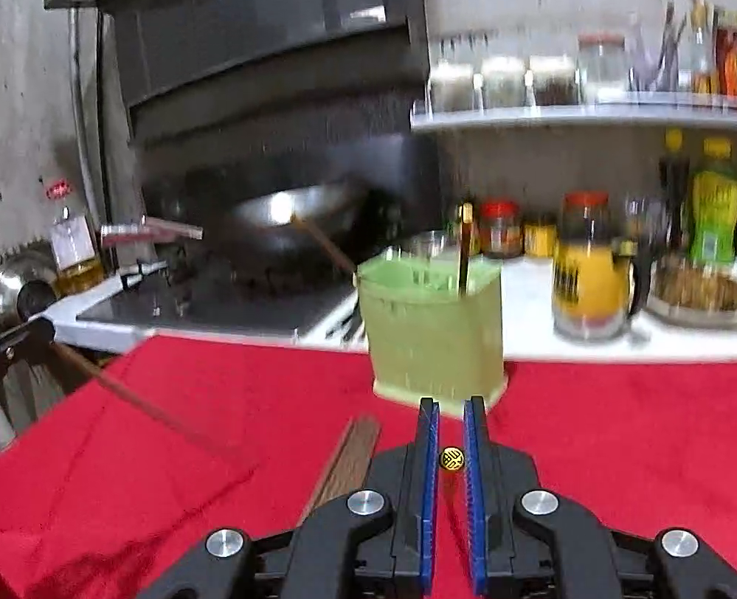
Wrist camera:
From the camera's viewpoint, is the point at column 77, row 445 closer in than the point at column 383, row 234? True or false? true
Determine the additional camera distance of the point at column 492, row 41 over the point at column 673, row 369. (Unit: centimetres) 33.7 centimeters
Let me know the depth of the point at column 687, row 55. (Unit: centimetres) 55.2 centimeters
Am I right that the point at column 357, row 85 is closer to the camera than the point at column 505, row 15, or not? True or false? false
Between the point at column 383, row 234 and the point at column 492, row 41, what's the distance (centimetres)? 47.8 centimeters
